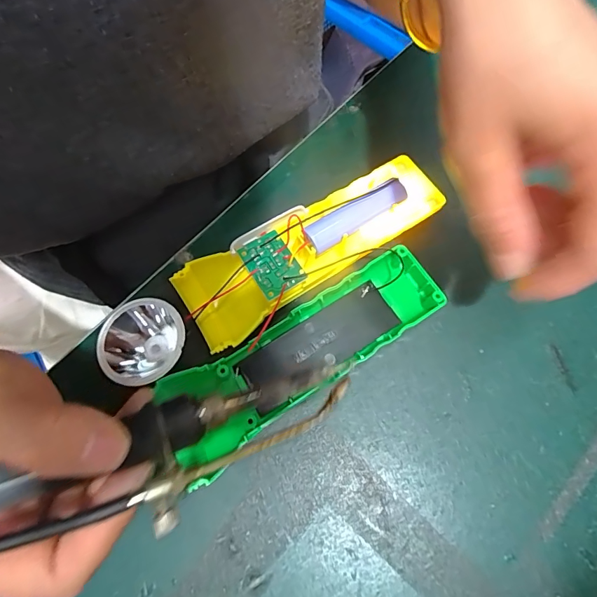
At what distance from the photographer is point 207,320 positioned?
9.49 inches

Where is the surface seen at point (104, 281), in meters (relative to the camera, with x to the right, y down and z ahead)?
(-0.147, -0.016, 0.307)

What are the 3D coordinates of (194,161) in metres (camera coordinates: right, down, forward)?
(-0.064, -0.086, 0.239)

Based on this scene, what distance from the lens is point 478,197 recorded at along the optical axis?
157 millimetres

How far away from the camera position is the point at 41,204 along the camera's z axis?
22.8cm

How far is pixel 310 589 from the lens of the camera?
210 mm

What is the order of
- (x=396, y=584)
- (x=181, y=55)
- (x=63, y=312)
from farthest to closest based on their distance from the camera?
(x=63, y=312) > (x=396, y=584) > (x=181, y=55)

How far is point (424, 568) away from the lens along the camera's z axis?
0.693 ft

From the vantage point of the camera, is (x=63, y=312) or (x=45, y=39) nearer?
(x=45, y=39)

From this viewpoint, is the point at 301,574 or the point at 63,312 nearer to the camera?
the point at 301,574

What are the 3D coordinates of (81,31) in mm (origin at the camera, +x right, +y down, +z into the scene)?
(-92, -114, 159)

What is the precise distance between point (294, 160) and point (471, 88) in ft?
0.49

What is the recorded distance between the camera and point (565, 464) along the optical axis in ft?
0.72

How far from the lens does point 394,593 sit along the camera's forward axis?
0.685ft

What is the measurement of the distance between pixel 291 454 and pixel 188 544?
0.06m

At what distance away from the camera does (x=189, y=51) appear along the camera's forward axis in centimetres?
18.0

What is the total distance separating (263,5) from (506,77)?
13.3 centimetres

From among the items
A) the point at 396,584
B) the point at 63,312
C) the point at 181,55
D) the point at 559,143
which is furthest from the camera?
the point at 63,312

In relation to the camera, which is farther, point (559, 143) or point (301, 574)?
point (301, 574)

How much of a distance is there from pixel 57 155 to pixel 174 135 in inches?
2.33

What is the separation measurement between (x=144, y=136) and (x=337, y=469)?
20.4 centimetres

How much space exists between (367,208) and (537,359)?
0.421 ft

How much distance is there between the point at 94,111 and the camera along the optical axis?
18.8 cm
